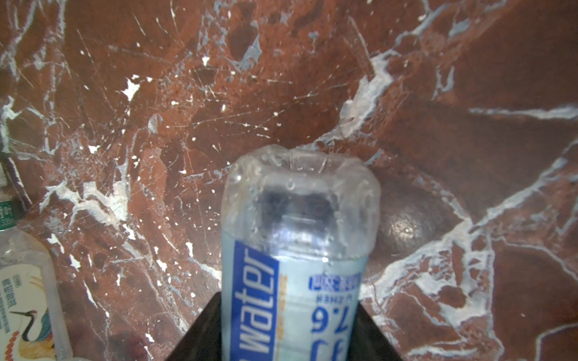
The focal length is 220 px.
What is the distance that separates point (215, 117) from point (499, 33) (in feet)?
0.44

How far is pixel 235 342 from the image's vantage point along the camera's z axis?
0.237ft

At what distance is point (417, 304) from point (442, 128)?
9.0cm

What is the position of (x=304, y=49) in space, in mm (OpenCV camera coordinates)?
(7, -60, 106)

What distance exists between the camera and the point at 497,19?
0.09 m

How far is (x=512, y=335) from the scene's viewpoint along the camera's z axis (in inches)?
4.71

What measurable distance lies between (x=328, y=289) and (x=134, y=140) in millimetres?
140

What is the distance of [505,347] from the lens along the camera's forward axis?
0.400 ft

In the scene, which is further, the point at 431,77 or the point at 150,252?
the point at 150,252

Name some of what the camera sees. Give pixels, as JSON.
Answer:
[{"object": "sixth bottle", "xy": [297, 233]}]

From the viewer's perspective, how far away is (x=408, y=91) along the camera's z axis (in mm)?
103

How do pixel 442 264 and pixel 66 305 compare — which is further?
pixel 66 305

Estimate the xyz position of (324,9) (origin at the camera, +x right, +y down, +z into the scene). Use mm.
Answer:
(16, -75, 101)

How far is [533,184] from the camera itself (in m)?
0.10

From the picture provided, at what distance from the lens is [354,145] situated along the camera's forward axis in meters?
0.11

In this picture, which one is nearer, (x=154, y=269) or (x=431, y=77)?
(x=431, y=77)

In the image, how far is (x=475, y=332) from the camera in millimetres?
123

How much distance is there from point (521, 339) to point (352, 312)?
4.54 inches
